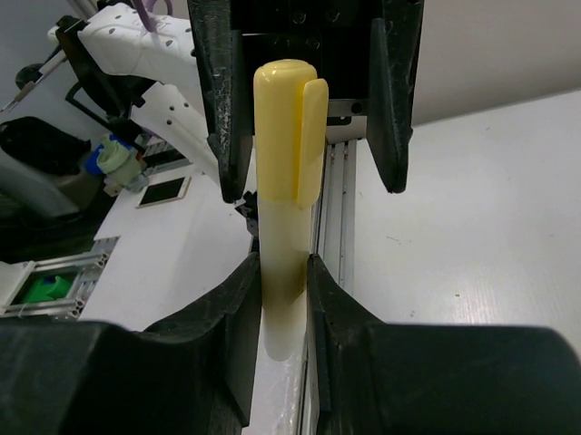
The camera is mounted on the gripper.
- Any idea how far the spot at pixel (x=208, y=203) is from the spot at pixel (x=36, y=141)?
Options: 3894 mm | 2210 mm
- 2210 mm
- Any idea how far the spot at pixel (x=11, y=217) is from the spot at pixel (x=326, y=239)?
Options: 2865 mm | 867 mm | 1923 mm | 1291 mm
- 2865 mm
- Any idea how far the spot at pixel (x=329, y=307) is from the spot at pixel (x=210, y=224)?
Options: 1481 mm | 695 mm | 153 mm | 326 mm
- 695 mm
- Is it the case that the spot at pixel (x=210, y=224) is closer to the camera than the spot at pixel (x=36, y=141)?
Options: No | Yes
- Yes
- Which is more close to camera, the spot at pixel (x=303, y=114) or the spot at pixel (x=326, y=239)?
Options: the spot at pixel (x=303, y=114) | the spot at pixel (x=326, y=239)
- the spot at pixel (x=303, y=114)
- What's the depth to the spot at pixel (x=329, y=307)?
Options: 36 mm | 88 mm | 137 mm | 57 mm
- 88 mm
